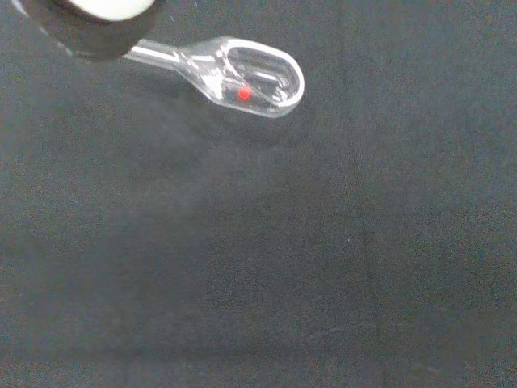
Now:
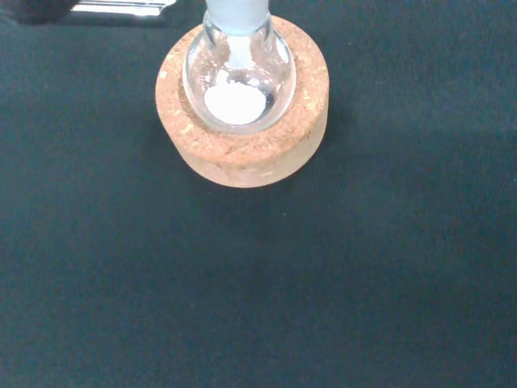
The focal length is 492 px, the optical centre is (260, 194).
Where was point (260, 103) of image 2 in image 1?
out of view
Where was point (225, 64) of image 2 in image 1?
out of view
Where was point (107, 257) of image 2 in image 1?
out of view
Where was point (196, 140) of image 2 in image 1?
out of view
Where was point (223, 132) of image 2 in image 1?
out of view
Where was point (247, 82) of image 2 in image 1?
out of view
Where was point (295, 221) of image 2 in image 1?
out of view
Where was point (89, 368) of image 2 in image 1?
out of view
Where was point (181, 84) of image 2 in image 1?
out of view
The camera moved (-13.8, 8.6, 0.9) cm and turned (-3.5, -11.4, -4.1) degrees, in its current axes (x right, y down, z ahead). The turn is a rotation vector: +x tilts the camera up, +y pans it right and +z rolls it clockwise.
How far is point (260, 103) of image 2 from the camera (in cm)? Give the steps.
In image 1: out of view, so can't triangulate
Estimated depth ≈ 21.3 cm
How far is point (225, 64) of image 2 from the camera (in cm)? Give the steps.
In image 1: out of view, so can't triangulate
Estimated depth ≈ 20.0 cm
